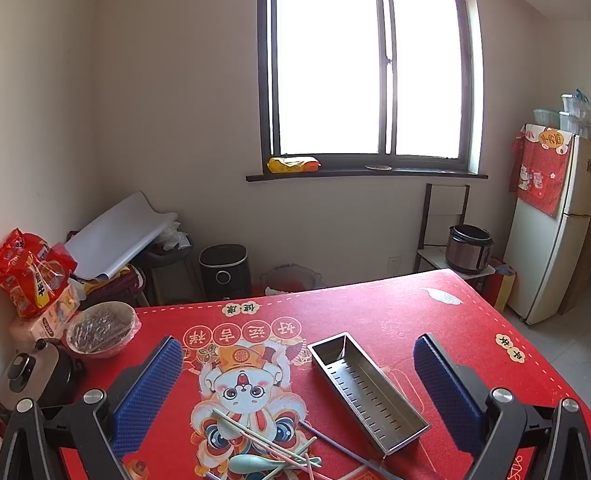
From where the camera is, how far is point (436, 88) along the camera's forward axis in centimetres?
146.5

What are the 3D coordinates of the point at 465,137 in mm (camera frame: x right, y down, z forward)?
(1163, -717, 1618)

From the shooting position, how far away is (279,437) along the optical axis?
39.5cm

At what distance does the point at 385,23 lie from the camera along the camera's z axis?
122.1 cm

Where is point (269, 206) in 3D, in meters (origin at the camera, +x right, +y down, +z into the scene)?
(-0.130, -0.167, 1.418)

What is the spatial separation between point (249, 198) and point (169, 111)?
1.947 ft

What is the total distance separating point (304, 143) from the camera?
146.4cm

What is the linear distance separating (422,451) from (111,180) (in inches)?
61.71

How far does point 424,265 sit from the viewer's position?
1.682 m

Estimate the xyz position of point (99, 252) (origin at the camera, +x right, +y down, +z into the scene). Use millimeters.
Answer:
(-728, 35, 879)

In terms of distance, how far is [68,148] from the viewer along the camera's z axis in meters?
0.873

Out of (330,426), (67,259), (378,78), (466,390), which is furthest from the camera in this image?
(378,78)

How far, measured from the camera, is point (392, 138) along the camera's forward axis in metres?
1.517

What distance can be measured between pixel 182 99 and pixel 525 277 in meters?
2.348

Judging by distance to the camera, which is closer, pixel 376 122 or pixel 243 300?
pixel 243 300

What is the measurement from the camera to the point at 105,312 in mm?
594

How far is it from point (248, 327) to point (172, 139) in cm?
99.6

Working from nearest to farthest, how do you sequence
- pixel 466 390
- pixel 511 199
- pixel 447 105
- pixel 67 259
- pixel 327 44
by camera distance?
pixel 466 390
pixel 67 259
pixel 327 44
pixel 447 105
pixel 511 199

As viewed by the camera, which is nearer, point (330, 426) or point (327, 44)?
point (330, 426)

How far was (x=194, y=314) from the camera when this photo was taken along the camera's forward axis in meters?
0.706

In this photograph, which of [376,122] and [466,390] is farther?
[376,122]

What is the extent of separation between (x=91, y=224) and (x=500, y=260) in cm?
255.2

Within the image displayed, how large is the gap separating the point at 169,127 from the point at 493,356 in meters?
1.489
